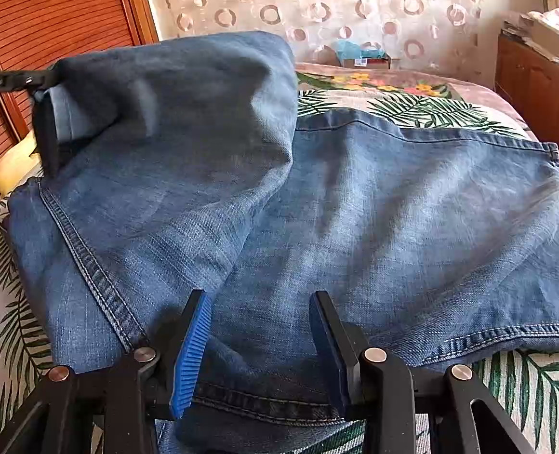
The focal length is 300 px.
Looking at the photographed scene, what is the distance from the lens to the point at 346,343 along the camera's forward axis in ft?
0.28

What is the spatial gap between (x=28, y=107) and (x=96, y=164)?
760 mm

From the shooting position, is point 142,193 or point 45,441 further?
point 142,193

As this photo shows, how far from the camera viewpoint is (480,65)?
1372 mm

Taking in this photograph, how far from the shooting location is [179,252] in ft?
0.47

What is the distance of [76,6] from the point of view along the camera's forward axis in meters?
0.64

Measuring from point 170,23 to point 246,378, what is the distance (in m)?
2.27

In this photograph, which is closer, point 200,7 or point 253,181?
point 253,181

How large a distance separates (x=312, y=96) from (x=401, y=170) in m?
0.17

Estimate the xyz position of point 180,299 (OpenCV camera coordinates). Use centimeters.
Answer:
(-4.6, 3.4, 13.2)

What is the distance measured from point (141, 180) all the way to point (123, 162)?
0.03 m

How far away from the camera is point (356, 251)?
0.17 meters

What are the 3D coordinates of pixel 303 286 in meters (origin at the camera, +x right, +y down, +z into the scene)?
(0.013, 0.031, 0.159)

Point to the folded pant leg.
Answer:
[175, 101]

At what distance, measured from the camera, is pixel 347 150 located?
0.24 meters

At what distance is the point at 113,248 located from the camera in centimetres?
13.8

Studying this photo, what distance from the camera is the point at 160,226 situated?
0.497 ft

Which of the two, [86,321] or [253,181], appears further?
[253,181]
